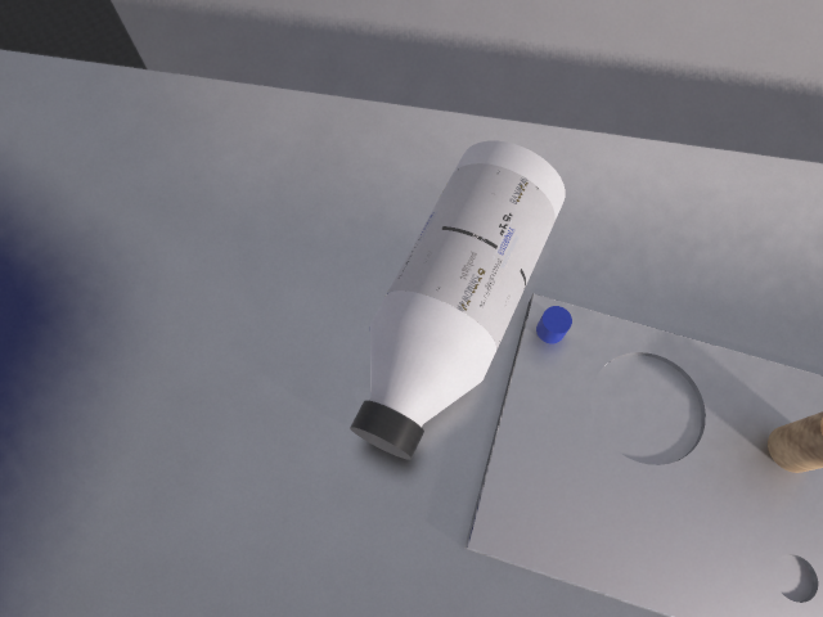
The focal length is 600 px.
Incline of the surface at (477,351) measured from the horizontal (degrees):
51°
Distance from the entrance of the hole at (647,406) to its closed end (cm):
0.4 cm
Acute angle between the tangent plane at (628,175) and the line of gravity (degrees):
90°
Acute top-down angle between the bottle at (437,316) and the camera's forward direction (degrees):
25°
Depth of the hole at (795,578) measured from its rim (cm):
0.4 cm
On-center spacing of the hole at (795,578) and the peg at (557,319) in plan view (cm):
14.8 cm
